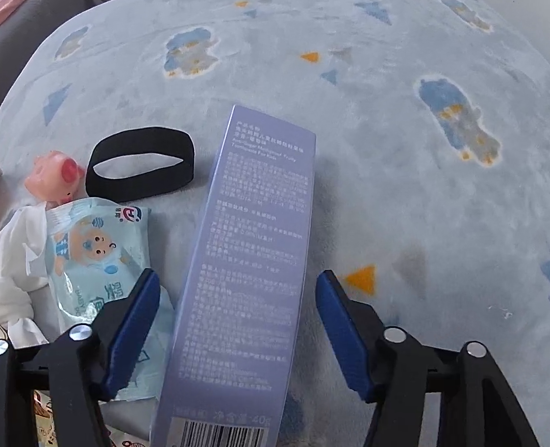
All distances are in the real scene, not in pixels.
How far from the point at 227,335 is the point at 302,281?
37 millimetres

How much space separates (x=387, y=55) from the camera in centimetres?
21.1

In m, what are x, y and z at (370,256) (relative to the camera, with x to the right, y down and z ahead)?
(0.048, 0.017, 0.146)

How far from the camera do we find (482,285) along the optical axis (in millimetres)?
134

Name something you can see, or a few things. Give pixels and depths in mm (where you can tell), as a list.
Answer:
- black elastic band [142,163]
- long lilac cardboard toothpaste box [242,277]: 111 mm
- pink pig toy [57,174]: 147 mm
- tabletop [409,144]: 173 mm

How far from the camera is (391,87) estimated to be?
19.5cm

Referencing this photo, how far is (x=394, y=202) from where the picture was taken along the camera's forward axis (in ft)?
0.515

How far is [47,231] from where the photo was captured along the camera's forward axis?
0.124 meters

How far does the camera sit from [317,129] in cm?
18.1

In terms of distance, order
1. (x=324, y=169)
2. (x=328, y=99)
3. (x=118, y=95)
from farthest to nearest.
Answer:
(x=118, y=95) > (x=328, y=99) > (x=324, y=169)

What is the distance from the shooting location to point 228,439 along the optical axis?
84mm

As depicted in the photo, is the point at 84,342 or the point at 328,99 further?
the point at 328,99

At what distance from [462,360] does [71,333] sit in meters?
0.112

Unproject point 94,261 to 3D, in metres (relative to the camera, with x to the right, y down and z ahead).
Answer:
(-0.085, 0.020, 0.125)

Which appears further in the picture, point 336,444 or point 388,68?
point 388,68

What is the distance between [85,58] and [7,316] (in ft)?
0.935

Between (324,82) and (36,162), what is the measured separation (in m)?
0.215

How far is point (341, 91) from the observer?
194mm
